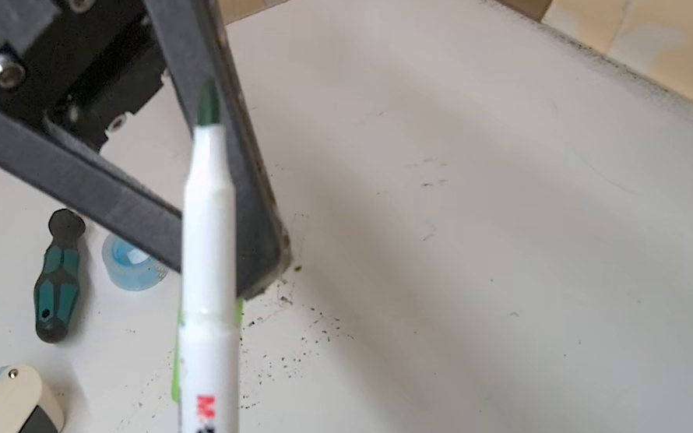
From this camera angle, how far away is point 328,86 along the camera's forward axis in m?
0.564

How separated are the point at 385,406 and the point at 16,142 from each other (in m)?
0.295

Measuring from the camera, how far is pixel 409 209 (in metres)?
0.464

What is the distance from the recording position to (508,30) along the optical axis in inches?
26.32

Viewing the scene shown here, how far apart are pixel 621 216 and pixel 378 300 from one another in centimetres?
21.5

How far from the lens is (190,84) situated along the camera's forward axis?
0.323ft

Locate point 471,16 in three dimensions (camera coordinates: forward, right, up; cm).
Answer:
(68.4, 13.1, 21.1)

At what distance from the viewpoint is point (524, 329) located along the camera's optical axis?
0.400 meters

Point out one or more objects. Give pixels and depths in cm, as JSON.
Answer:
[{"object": "pen", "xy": [206, 377], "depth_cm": 7.5}]

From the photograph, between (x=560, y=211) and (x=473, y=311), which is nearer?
(x=473, y=311)

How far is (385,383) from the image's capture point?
355 mm

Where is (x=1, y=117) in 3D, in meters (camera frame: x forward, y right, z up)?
(0.092, -0.068, 0.019)

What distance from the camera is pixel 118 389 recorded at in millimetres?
317

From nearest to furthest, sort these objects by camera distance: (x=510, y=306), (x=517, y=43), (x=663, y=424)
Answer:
(x=663, y=424)
(x=510, y=306)
(x=517, y=43)

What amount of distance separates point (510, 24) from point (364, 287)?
0.401 metres

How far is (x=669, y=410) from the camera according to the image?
0.377m

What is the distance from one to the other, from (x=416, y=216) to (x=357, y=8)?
0.320m

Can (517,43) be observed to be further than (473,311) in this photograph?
Yes
